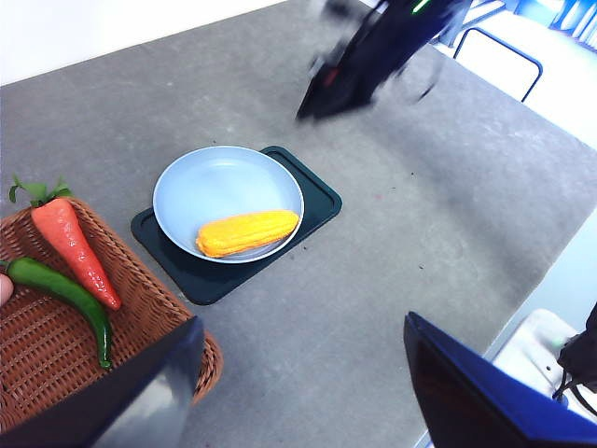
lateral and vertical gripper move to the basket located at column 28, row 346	29.0 cm left and 20.4 cm down
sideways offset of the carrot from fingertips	25.3 cm left
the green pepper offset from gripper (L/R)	25.6 cm left
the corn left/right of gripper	left
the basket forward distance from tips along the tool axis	26.6 cm
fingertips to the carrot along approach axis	32.5 cm
